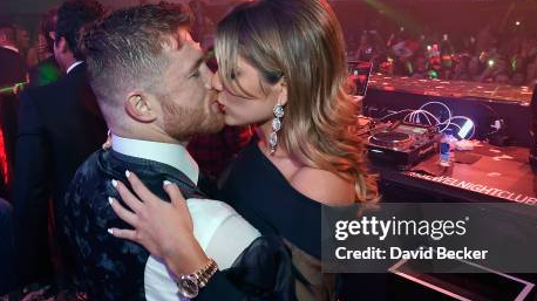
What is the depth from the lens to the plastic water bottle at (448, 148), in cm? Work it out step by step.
Edges: (448, 133), (445, 167)
Physical size across the view ≈ 18.9 cm
Apparent size = √((448 − 445)² + (167 − 133)²) = 34 px
Focal length ≈ 470 px
Depth = focal length × physical size ÷ apparent size = 470 × 18.9 ÷ 34 = 261.3 cm
